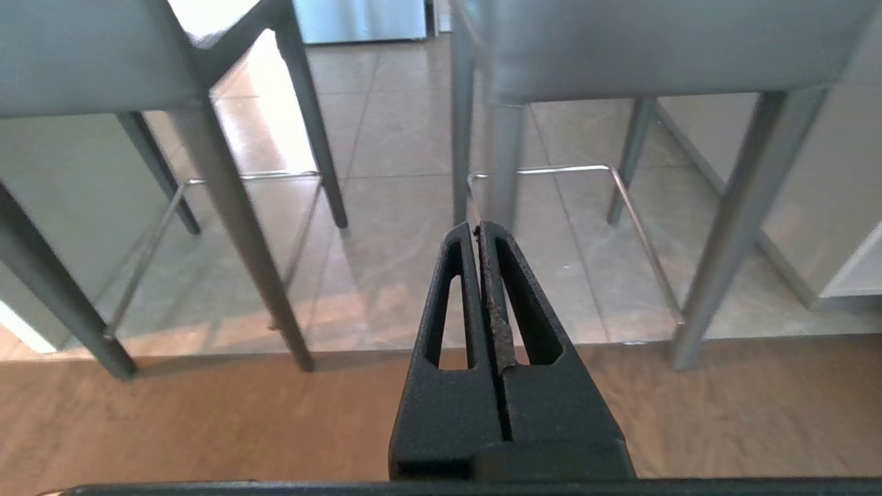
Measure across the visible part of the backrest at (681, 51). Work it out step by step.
True size ≈ 36.5 cm
Edge pixels: (478, 51), (852, 51)
Size in pixels = 852 - 478 = 374 px
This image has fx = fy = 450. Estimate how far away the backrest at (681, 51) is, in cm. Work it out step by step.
Depth = focal length · true size / size in pixels = 450 · 36.5 / 374 = 43.9 cm
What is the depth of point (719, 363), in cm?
81.0
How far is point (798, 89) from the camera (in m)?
0.46
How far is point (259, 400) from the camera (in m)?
0.80
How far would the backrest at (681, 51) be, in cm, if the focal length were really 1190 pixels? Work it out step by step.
Depth = focal length · true size / size in pixels = 1190 · 36.5 / 374 = 116.1 cm
